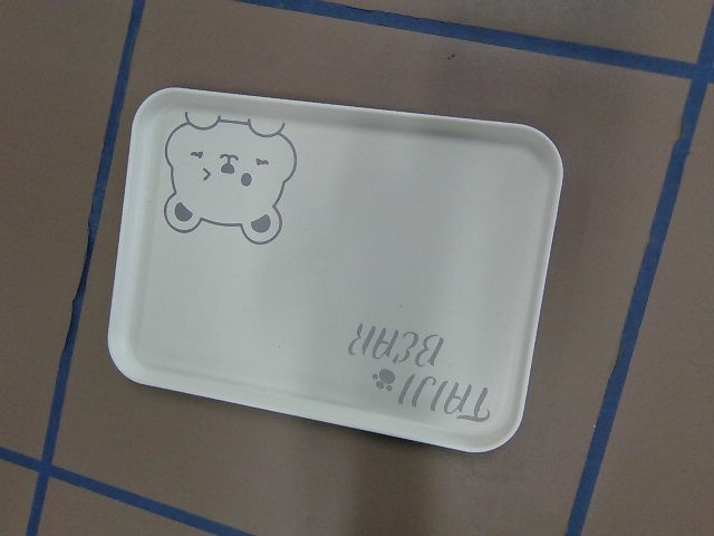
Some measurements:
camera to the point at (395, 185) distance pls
Roughly 36.3 cm.

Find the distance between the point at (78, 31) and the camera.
Around 40.3 cm.

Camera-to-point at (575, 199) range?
About 34.4 cm from the camera.

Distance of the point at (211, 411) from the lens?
39.3 cm from the camera.

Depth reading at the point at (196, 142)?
I'd say 38.6 cm.

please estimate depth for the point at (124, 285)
It's 39.5 cm away.

